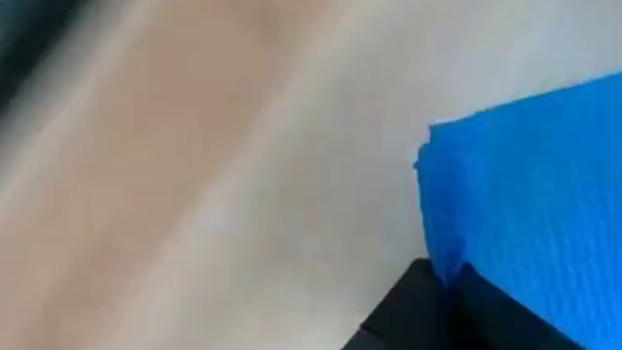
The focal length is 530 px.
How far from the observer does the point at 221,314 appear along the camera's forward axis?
143 millimetres

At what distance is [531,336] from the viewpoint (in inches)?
2.65

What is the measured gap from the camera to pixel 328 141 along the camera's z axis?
5.63 inches

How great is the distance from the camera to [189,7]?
151 millimetres

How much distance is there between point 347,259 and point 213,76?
2.41 inches

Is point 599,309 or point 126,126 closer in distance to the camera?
point 599,309

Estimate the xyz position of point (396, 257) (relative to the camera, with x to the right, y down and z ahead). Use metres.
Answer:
(0.023, 0.022, 0.137)

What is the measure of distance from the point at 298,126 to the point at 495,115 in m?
0.052

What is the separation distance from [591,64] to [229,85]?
0.098 metres

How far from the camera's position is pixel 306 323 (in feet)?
0.456

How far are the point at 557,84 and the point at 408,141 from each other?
0.043 metres

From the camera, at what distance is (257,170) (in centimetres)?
14.5

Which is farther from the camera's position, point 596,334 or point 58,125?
point 58,125

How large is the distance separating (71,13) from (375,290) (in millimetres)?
112

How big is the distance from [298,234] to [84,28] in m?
0.081

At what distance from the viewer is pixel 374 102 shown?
0.466ft

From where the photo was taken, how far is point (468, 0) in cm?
14.0

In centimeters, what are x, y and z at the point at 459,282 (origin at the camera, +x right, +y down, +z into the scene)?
(2.6, 1.9, 9.0)

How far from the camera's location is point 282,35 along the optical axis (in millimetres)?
147

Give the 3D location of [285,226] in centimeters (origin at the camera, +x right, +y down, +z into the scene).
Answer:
(-0.6, 1.4, 14.2)
